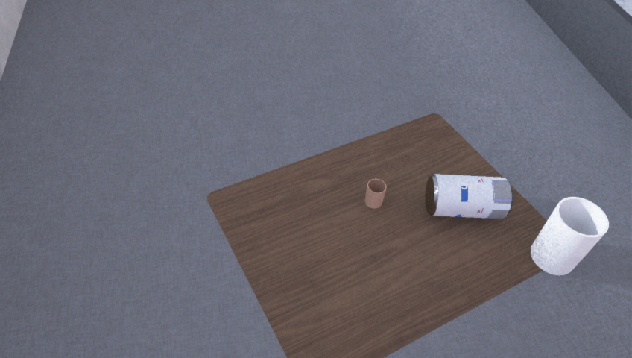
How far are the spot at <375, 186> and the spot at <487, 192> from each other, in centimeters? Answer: 17.2
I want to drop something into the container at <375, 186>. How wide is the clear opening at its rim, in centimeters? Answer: 2.8
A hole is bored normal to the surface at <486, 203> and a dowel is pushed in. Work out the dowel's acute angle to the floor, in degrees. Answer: 32
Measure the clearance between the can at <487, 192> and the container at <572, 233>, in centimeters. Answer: 5.2
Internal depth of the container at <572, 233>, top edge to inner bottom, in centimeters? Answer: 9.9
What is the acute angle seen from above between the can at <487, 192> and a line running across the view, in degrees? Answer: 1
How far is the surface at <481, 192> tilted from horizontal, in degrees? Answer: 28
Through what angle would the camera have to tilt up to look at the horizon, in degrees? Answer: 49
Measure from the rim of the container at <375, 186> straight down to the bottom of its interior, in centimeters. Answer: 3.5
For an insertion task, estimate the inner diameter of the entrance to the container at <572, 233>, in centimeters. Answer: 6.4
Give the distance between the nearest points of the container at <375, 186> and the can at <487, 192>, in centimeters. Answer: 7.0
